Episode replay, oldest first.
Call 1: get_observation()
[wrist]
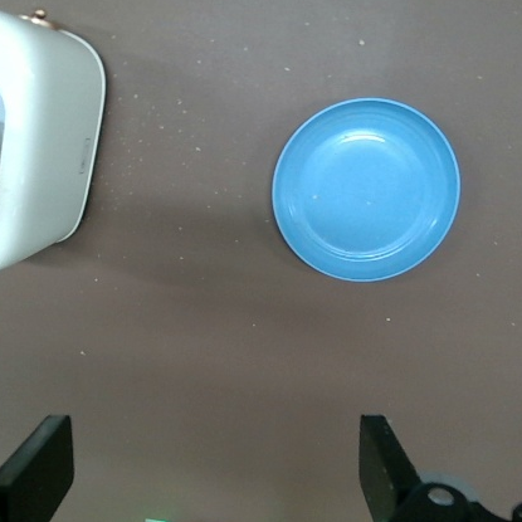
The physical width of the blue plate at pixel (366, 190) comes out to 20.0 cm.
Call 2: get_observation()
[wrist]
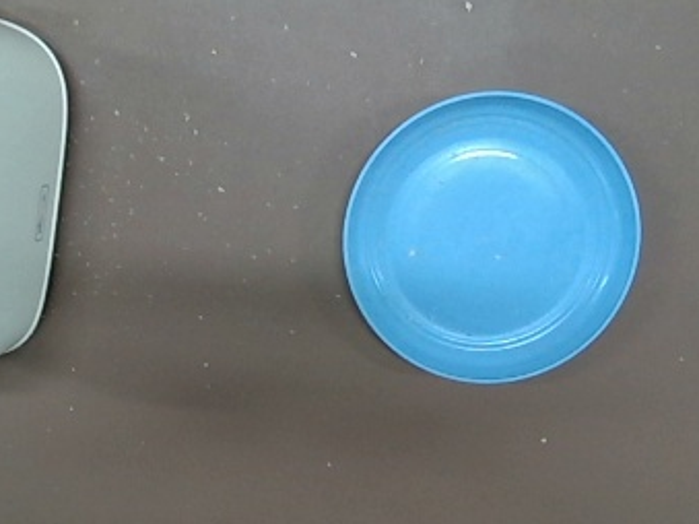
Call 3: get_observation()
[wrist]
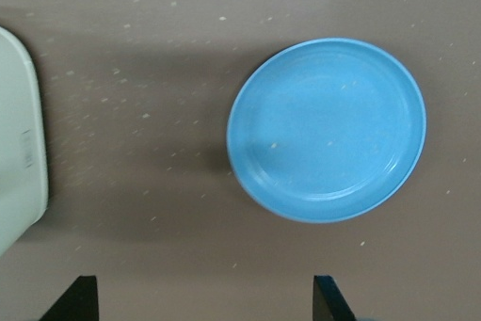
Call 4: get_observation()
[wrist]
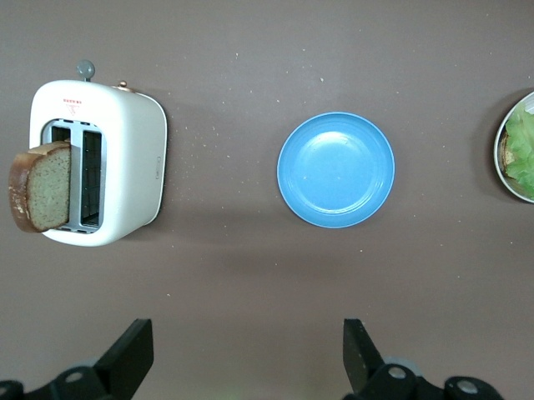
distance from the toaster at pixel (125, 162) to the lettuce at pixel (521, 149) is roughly 61.0 cm
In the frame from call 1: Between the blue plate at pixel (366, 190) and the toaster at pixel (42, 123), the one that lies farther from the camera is the blue plate.
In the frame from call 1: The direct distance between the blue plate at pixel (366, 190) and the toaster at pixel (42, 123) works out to 33.3 cm.
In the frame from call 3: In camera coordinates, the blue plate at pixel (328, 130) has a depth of 38.4 cm.
